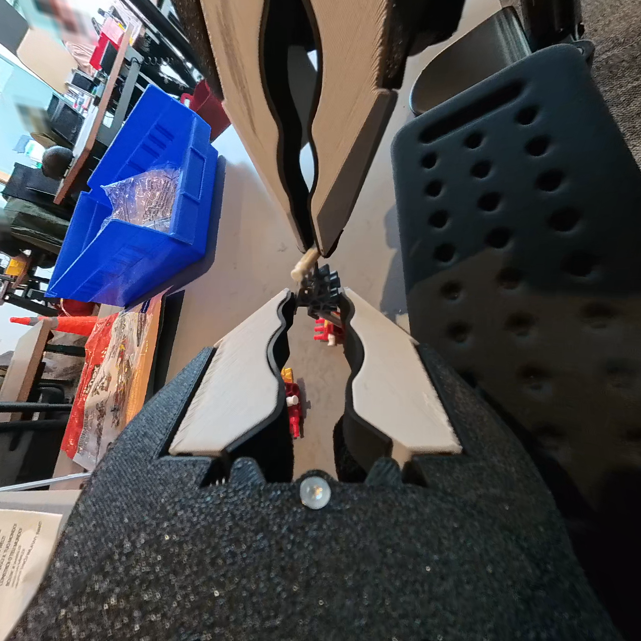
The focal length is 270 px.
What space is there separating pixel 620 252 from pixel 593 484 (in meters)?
0.09

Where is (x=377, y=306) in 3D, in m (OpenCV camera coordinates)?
(0.038, -0.010, 0.181)

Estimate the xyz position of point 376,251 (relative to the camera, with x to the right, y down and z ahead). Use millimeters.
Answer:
(40, -49, 193)

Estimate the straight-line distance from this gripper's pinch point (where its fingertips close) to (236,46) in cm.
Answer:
10.1

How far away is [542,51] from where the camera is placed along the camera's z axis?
0.463 ft

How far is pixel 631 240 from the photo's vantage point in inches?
4.02

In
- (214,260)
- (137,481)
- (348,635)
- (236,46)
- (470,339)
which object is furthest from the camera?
(214,260)

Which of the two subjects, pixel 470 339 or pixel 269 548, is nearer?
pixel 269 548

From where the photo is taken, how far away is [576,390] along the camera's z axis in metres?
0.10

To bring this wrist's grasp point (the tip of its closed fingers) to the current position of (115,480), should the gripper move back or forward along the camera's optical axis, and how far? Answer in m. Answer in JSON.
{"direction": "back", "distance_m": 0.095}

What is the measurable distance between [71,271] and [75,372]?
4.03 meters

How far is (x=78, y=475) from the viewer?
0.31 m

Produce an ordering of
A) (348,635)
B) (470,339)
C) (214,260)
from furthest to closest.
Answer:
(214,260) > (470,339) > (348,635)

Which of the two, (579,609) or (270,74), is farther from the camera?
(270,74)

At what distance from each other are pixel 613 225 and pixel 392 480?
133 millimetres

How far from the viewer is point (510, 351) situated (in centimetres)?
11.3

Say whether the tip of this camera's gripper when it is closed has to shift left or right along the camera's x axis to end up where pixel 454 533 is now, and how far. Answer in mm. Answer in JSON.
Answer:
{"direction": "right", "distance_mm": 23}

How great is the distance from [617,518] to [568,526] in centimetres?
1.4

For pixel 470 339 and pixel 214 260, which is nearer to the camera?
pixel 470 339

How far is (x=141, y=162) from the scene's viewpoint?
43.0 centimetres

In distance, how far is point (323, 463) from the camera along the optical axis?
17.5cm

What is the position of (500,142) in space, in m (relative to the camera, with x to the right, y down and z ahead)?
(0.094, -0.093, 0.140)

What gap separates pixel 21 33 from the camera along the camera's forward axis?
157.7 centimetres

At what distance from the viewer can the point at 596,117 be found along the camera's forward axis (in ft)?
0.39

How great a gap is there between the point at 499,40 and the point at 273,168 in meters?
0.19

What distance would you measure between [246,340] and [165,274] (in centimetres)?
35.8

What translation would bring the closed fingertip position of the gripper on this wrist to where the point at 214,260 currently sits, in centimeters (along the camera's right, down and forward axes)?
(-13.2, -5.9, 18.3)
